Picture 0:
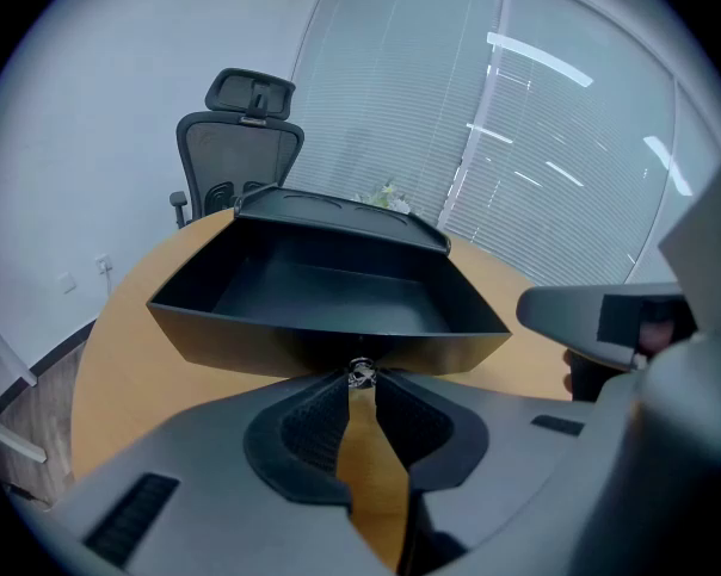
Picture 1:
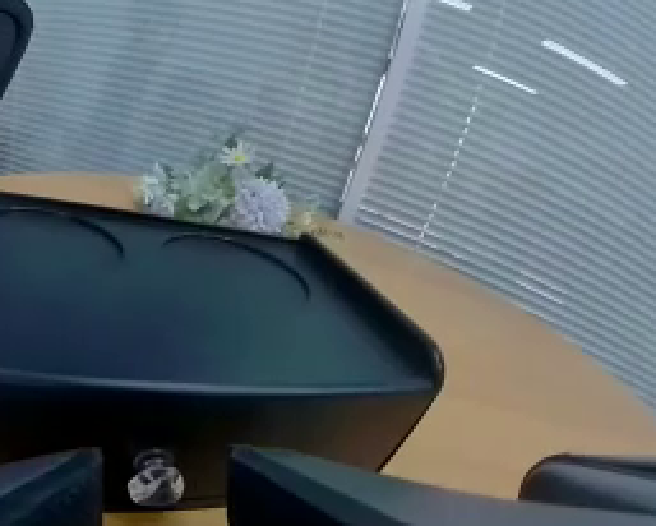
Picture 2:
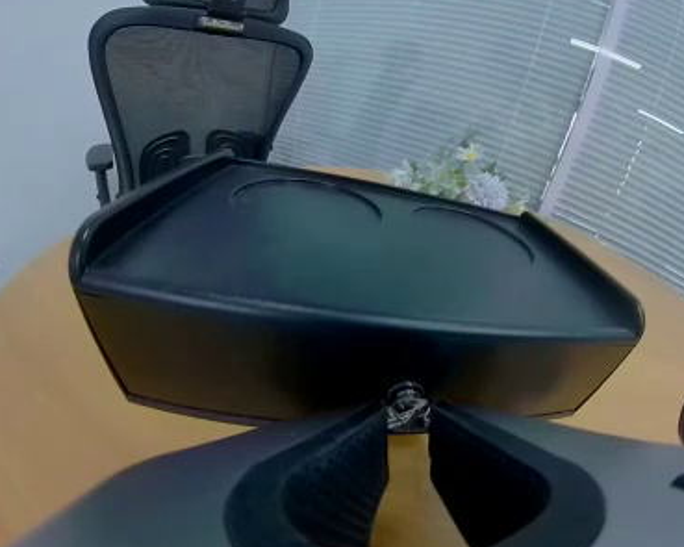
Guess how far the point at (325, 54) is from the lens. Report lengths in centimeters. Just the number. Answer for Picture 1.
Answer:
72.2
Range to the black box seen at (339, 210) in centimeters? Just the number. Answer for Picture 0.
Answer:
21.0
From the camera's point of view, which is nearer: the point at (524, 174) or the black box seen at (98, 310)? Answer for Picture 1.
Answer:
black box seen at (98, 310)
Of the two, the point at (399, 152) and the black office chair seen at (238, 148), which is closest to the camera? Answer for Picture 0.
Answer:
black office chair seen at (238, 148)
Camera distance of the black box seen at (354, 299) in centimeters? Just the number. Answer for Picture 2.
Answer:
9.9
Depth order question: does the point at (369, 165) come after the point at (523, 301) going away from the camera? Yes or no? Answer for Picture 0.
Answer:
Yes
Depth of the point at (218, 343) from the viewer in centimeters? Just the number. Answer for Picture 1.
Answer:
12.7
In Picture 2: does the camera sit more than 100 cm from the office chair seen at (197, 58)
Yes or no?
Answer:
No
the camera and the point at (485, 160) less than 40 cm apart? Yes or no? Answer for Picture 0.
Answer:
No
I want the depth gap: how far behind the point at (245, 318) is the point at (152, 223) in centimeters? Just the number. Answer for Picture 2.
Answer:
3.5
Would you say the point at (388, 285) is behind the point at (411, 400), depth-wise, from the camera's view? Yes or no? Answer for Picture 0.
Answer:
Yes
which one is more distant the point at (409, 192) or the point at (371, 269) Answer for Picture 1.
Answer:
point at (409, 192)
